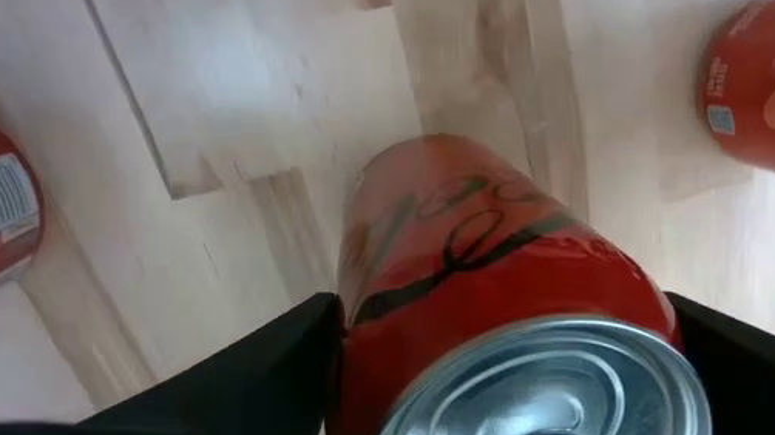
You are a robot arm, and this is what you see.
1. Relative to the hand, does the red can seen at (5, 198) fall on the left or right?
left
2. Compute the depth of the red can seen at (5, 198) in camera coordinates. Round it.
about 5 inches
